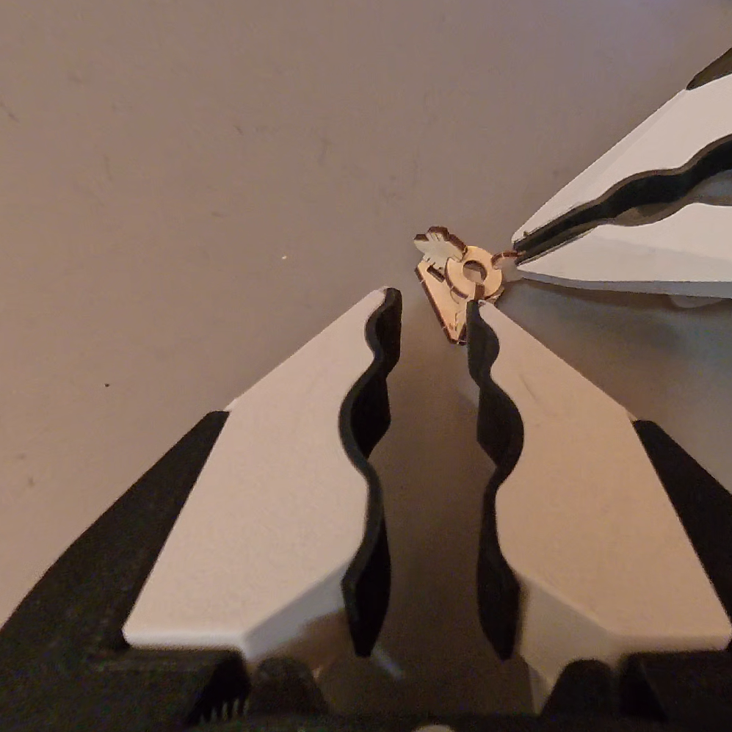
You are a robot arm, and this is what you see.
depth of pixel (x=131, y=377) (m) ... 0.15
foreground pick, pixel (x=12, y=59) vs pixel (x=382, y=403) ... pixel (x=382, y=403)
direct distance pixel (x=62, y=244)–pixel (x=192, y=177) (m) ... 0.04
